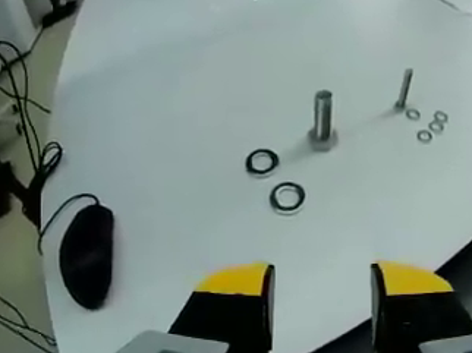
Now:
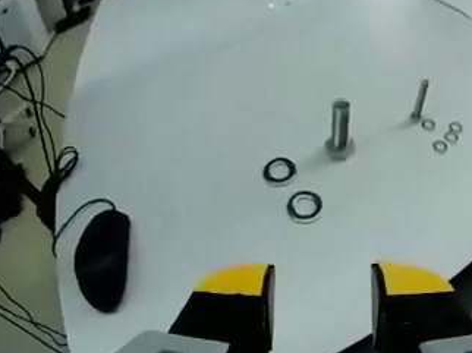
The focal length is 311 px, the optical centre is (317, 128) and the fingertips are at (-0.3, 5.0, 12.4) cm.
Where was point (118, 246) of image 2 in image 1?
[102, 242]
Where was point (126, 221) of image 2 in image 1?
[110, 216]
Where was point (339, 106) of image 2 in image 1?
[321, 96]
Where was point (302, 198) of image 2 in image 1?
[285, 189]
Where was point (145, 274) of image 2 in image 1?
[130, 269]
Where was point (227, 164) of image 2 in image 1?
[211, 158]
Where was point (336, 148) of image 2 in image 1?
[319, 139]
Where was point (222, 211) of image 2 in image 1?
[205, 205]
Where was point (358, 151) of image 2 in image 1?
[341, 142]
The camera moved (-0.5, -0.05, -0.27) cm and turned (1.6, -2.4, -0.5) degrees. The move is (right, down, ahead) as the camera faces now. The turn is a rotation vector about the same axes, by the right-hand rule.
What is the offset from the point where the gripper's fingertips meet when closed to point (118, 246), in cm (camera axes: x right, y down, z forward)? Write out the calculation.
Same point in image 1: (102, 242)
Lens distortion: too large to triangulate
Depth by eye ≈ 24.7 cm
Right of the camera ≈ -19.9 cm
Down from the camera ≈ 11.8 cm
Offset = (right, down, depth) - fingertips = (-19.9, 11.8, 24.7) - (-0.3, 5.0, 12.4) = (-19.6, 6.8, 12.3) cm
Would closing now pinch that exact spot? no
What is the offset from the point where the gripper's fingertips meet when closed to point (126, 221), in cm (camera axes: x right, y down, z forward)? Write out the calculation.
Same point in image 1: (110, 216)
Lens distortion: too large to triangulate
Depth by eye ≈ 27.4 cm
Right of the camera ≈ -20.2 cm
Down from the camera ≈ 9.9 cm
Offset = (right, down, depth) - fingertips = (-20.2, 9.9, 27.4) - (-0.3, 5.0, 12.4) = (-19.9, 4.9, 15.0) cm
Would closing now pinch that exact spot? no
